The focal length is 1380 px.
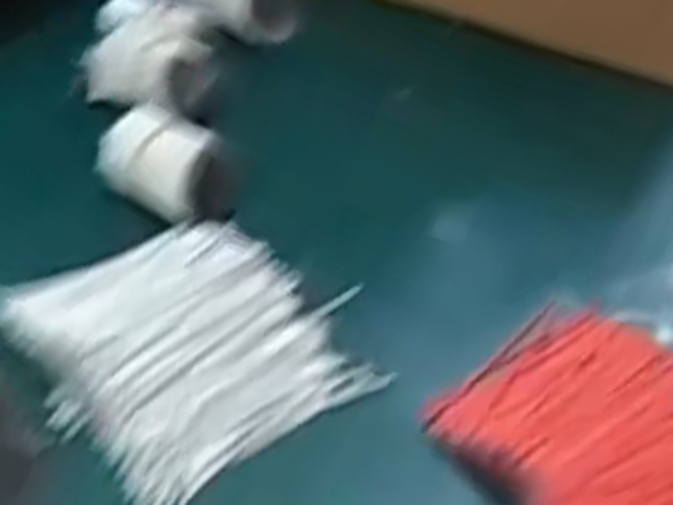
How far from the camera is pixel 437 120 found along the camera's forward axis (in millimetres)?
639

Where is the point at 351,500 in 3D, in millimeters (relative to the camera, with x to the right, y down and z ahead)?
(5, 82, 461)

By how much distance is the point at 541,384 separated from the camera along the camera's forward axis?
49.8cm

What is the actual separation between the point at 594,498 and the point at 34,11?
38.1cm

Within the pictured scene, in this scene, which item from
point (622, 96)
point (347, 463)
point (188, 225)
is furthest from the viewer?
point (622, 96)

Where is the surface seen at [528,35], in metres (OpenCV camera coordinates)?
(0.089, -0.101, 0.642)

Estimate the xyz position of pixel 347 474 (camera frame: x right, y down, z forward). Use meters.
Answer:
(0.004, 0.075, 0.469)

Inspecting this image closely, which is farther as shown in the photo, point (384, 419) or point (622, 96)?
point (622, 96)

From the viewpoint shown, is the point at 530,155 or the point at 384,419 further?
the point at 530,155

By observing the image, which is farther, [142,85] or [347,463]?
[142,85]

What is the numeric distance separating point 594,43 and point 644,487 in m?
0.243

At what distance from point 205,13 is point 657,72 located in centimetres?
21.3

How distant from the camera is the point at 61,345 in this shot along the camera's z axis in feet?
1.635

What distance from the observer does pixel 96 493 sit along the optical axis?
46.5 cm

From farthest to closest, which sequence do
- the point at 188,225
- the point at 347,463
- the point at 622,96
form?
the point at 622,96, the point at 188,225, the point at 347,463

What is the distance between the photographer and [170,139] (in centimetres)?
54.4

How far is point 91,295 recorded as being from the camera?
0.514m

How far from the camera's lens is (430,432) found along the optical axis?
1.605 ft

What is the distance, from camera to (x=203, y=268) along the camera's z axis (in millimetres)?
515

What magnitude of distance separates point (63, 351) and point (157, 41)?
0.554ft

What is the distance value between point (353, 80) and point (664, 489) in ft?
0.855

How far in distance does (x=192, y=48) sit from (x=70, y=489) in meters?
0.209

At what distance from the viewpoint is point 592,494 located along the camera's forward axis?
0.465 metres
